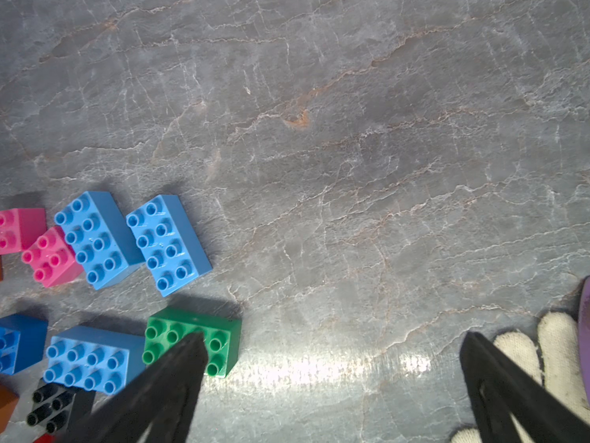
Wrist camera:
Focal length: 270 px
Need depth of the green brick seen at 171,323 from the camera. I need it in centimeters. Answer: 19.4 cm
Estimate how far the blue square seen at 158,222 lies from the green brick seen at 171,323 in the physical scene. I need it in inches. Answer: 2.7 in
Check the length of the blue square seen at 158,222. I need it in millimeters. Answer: 63 mm
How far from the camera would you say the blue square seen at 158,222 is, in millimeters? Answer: 197 mm
